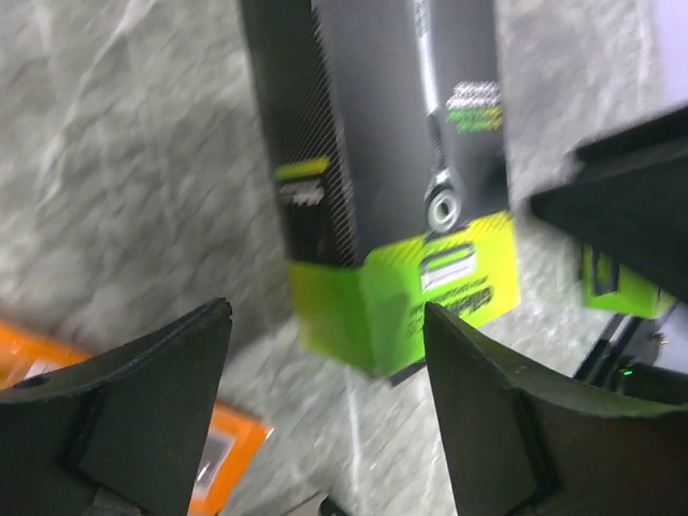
Which is farther away in this picture, point (608,20) or point (163,458)?
=> point (608,20)
Which lies at the greater depth: point (514,114) or point (384,331)?
=> point (514,114)
How far is point (570,324) from me, looking through this camera? I need it in millimeters.
=> 354
What is the distance between point (514,114) and point (163,458), measured point to point? I need it in millimeters.
=> 288
Let me know the depth of point (318,297). I need it in millimeters.
=> 171
